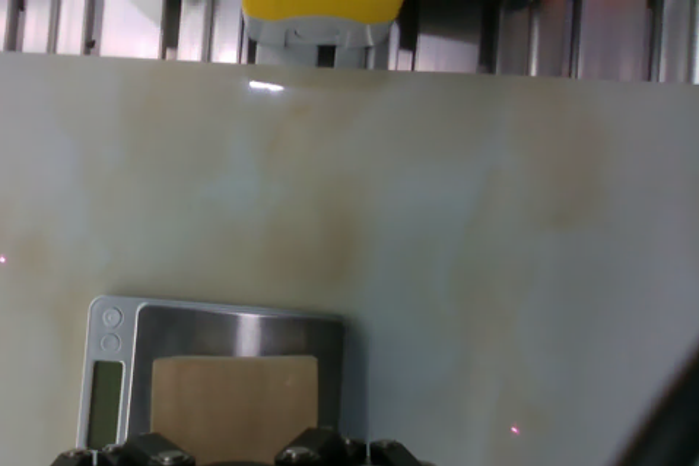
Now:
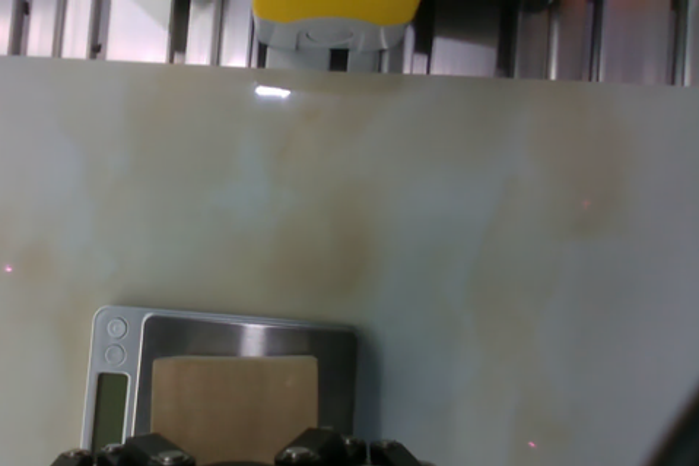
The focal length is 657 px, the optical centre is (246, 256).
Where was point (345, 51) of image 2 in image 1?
[332, 48]
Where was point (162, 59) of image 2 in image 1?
[155, 55]
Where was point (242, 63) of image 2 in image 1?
[233, 59]
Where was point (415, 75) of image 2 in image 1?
[400, 71]
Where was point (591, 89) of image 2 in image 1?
[573, 86]
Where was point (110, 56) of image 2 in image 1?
[103, 52]
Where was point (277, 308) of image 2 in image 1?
[268, 297]
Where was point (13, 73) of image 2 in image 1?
[10, 69]
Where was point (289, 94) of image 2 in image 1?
[279, 90]
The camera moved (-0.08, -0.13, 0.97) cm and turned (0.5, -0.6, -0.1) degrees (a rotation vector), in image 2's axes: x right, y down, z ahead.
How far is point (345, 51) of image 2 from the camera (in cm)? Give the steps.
In image 1: (332, 48)
Lens distortion: small
Corrected for the turn = (332, 48) rotated by (-0.5, 0.6, 0.1) degrees = (339, 54)
Shift in x = 339 - 345 = -6 px, too small to triangulate
Depth by eye ≈ 32.9 cm
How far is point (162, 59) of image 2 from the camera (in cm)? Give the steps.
In image 1: (155, 55)
Lens distortion: small
Corrected for the turn = (155, 55) rotated by (-0.5, 0.6, 0.1) degrees = (163, 61)
Shift in y = 61 - 59 = 2 px, too small to triangulate
Depth by eye ≈ 33.1 cm
